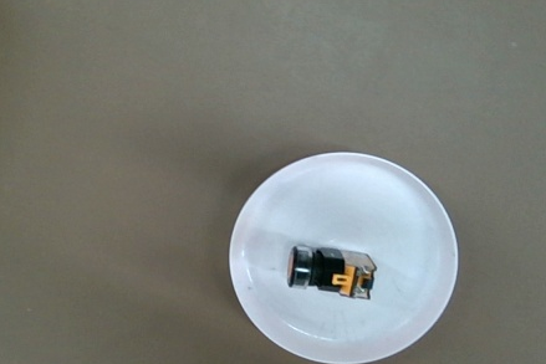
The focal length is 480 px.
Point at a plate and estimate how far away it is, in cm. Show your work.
Position in the image: (346, 201)
Endpoints: (230, 258), (457, 258)
Span in the image = 457 − 230 = 227 px
Real span ≈ 18.5 cm
Depth = focal length × real span ÷ span in the image = 480 × 18.5 ÷ 227 = 39.1 cm
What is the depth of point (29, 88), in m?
0.432
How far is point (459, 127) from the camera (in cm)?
37.6
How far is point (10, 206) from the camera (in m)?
0.464
